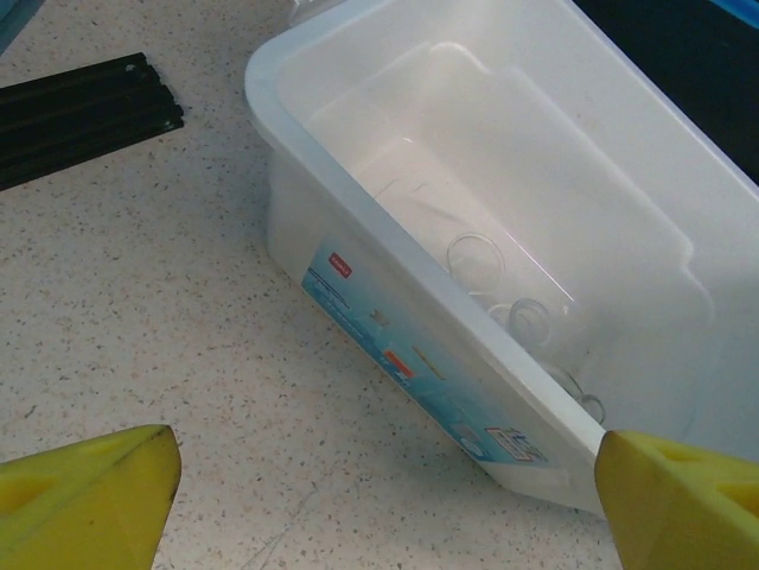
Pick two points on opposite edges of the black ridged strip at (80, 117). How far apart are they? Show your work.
Real size ≈ 6.3 cm
Edges: (65, 73), (94, 157)
Size in the image = √((94 - 65)² + (157 - 73)²) = 89 px
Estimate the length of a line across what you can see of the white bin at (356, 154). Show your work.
Real size ≈ 25.8 cm
Edges: (389, 373), (665, 96)
Size in the image = √((665 - 389)² + (373 - 96)²) = 391 px
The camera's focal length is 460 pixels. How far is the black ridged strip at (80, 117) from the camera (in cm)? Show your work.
Distance = focal length × real size / size in the image = 460 × 6.3 / 89 = 32.6 cm
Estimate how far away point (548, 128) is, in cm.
34.9
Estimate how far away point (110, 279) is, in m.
0.31
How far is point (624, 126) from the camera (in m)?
0.32
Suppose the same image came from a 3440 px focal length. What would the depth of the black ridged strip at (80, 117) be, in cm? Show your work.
Distance = focal length × real size / size in the image = 3440 × 6.3 / 89 = 243.5 cm
